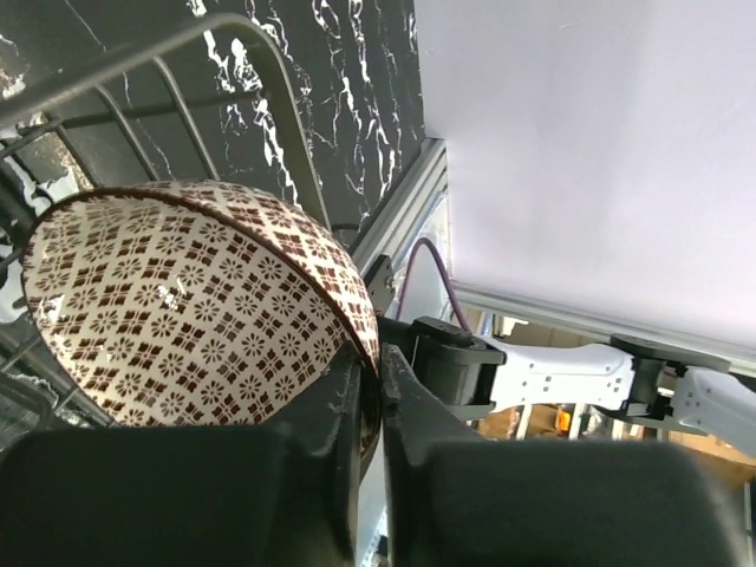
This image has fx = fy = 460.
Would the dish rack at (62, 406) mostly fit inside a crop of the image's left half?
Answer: yes
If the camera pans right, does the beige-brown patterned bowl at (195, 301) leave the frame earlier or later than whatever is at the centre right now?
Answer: earlier
